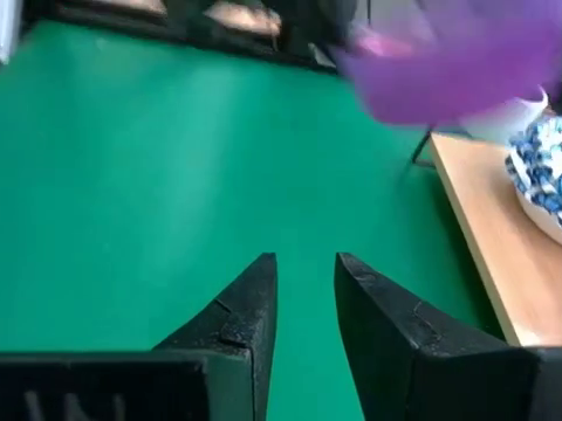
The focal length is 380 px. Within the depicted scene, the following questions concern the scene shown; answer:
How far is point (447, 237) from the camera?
1.371 ft

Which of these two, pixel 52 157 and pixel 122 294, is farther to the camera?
pixel 52 157

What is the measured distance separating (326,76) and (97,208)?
0.411 m

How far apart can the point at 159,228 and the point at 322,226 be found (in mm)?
159

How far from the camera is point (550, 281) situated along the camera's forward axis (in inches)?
13.40

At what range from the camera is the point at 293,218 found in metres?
0.388

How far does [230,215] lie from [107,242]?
0.371 feet

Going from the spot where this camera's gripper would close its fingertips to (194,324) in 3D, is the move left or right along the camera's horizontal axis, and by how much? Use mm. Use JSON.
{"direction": "left", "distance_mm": 24}

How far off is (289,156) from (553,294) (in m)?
0.291

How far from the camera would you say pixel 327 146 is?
480 mm

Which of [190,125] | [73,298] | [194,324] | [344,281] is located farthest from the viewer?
[190,125]

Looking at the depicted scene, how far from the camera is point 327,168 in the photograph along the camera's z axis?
0.452 metres

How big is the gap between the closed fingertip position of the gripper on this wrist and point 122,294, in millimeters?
236

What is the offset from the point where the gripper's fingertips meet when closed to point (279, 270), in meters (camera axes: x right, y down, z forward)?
(-0.011, 0.036, 0.234)

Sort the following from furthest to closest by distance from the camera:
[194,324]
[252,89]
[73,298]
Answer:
1. [252,89]
2. [73,298]
3. [194,324]

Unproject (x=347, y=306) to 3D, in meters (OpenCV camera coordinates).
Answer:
(0.016, 0.024, 0.094)

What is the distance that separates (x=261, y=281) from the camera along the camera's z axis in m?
0.085

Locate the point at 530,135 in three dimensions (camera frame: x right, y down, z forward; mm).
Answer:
(242, -73, 368)

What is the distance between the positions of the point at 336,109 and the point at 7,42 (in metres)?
0.433

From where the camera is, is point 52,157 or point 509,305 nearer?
point 509,305

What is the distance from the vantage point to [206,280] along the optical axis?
0.321m

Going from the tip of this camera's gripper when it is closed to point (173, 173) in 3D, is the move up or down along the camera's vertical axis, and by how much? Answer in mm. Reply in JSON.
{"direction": "up", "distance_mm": 57}

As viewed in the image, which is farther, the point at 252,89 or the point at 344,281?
the point at 252,89

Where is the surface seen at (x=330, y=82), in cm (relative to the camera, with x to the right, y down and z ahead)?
(7.7, -20.0, 59.6)

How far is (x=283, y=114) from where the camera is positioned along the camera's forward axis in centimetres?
50.8

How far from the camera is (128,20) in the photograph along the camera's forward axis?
55.8cm

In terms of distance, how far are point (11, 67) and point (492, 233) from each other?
574 mm
